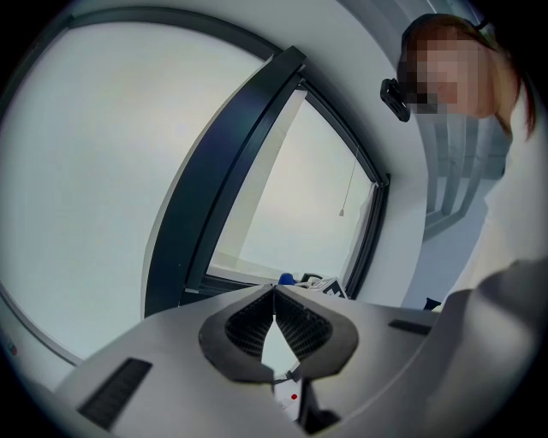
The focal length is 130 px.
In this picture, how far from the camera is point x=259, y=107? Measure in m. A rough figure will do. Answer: Approx. 0.24 metres.
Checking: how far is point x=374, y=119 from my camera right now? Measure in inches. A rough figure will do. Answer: Approx. 17 inches.
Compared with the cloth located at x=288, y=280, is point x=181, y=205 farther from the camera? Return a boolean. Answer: False
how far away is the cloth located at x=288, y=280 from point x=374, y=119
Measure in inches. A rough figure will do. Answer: Approx. 32 inches.
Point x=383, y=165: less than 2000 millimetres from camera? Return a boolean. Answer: True
